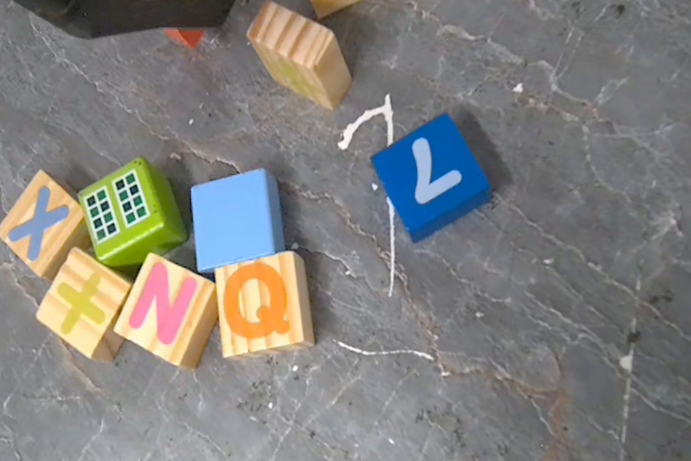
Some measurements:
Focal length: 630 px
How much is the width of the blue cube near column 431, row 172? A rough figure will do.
30 millimeters
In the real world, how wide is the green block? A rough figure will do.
32 millimeters
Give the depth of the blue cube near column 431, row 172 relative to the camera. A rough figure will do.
206 millimeters
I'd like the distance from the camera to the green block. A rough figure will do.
226 millimeters
